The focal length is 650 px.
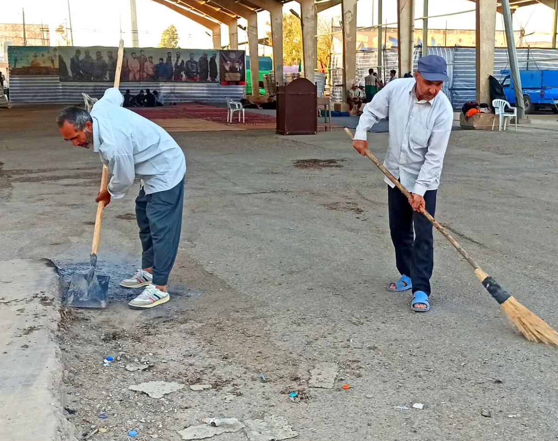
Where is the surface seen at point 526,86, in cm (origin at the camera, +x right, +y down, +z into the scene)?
(991, -536, 2612)

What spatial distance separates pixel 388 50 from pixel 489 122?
1312cm

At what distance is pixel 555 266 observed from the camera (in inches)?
218

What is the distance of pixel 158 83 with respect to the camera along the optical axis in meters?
40.4

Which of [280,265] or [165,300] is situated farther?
[280,265]

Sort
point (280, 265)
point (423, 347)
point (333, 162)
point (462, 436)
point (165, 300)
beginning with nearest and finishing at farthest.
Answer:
point (462, 436) < point (423, 347) < point (165, 300) < point (280, 265) < point (333, 162)

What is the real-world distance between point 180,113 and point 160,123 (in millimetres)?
6920

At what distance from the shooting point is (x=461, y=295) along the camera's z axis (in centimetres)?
483

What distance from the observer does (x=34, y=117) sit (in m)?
25.8

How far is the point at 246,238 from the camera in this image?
21.4 feet

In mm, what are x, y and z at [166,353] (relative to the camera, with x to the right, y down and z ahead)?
(-664, 785, 3846)

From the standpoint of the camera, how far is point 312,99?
670 inches

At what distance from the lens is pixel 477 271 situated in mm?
4324

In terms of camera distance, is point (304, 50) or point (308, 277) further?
point (304, 50)

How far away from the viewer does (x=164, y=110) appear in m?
31.2

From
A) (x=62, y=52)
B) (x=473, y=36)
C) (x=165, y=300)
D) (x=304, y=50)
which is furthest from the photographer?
(x=473, y=36)

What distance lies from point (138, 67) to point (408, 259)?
37572mm

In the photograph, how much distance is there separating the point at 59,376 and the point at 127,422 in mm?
478

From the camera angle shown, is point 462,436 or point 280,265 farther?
point 280,265

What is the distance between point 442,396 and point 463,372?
1.04ft

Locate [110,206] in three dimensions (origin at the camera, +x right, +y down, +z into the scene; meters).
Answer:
(-2.07, -0.17, 8.04)

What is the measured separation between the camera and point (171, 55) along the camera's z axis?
4058 centimetres

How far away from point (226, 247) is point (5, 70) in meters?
78.4
